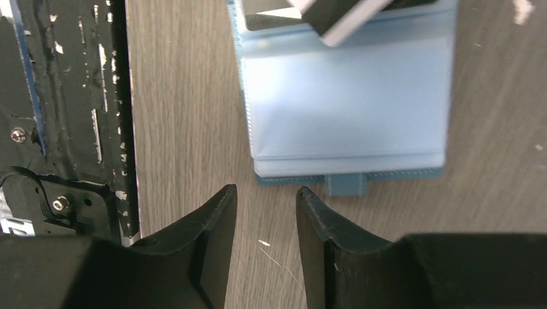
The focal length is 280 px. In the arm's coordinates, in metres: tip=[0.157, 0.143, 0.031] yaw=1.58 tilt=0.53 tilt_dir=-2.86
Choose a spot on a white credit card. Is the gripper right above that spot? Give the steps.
White credit card: pixel (335, 16)
Where the gripper would land: (267, 182)
Offset right in the picture ~ 0.029 m
Offset up in the picture ~ 0.083 m
Picture right, in the arm's axes = (cos(yaw), sin(yaw)) = (cos(1.58), sin(1.58)) = (-0.009, 1.000)
Picture up, in the arm's axes = (-sin(yaw), cos(yaw)) = (-1.000, -0.009)
Move = offset right * picture right + offset up * picture up = 0.029 * (-0.009, 1.000) + 0.083 * (-1.000, -0.009) = (-0.083, 0.028) m
New position = tip + move = (0.157, 0.143) + (-0.083, 0.028) = (0.074, 0.171) m
Length of the move = sqrt((-0.083)**2 + 0.028**2) = 0.088 m
Lined up (within 0.02 m)? 0.088 >= 0.02, so no
